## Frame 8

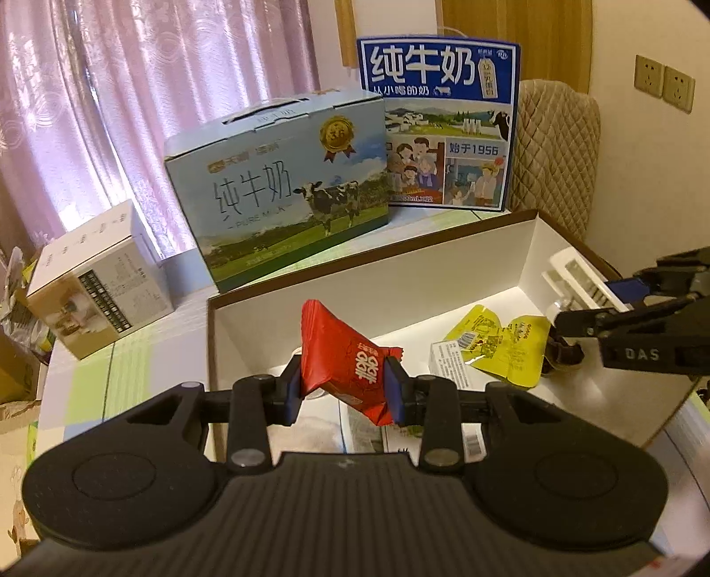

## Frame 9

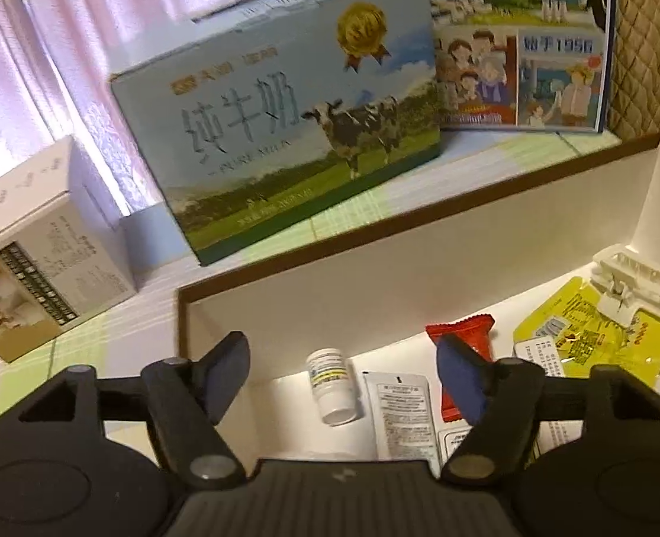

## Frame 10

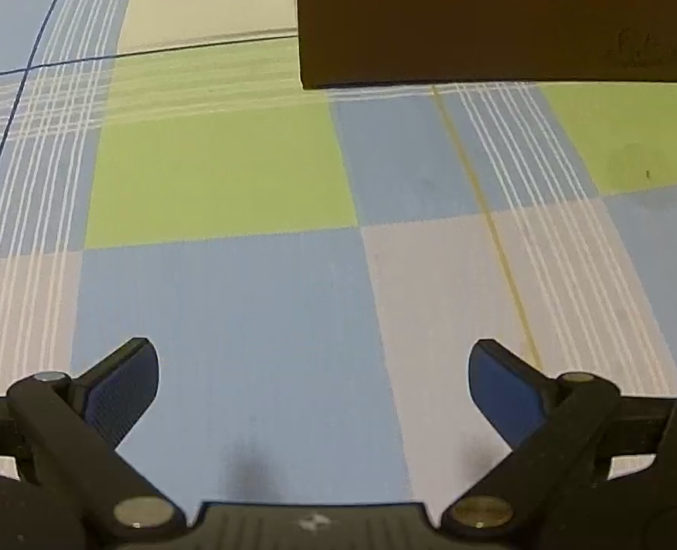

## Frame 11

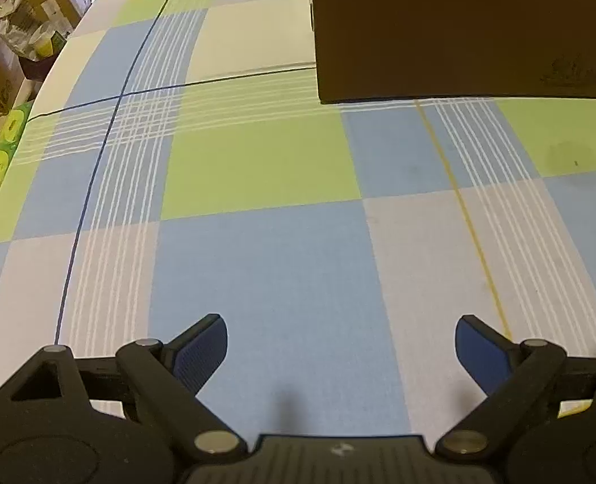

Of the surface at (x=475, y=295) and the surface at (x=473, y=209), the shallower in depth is the surface at (x=475, y=295).
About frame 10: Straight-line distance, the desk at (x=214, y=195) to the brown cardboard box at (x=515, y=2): 0.212 m.
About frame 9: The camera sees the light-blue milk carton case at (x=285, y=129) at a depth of 0.355 m.
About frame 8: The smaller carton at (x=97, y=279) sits 0.324 m from the camera.
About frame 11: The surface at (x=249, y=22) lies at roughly 0.457 m from the camera.
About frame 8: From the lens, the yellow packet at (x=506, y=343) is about 0.304 m away.
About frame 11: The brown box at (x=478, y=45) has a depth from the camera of 0.303 m.
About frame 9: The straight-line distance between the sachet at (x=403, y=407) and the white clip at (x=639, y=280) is 0.182 m.
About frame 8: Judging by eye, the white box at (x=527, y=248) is 0.340 m from the camera.
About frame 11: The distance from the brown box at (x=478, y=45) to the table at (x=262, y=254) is 0.243 m.
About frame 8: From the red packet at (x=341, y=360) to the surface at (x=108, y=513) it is 0.111 m.
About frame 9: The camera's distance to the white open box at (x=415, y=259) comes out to 0.261 m.
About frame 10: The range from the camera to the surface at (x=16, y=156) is 0.324 m.
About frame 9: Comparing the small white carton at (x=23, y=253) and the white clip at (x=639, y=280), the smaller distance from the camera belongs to the white clip.
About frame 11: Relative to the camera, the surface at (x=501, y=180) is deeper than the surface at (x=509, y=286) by 0.049 m.
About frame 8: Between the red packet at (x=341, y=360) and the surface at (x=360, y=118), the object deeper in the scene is the surface at (x=360, y=118).
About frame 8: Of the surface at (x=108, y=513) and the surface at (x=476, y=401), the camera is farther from the surface at (x=476, y=401).
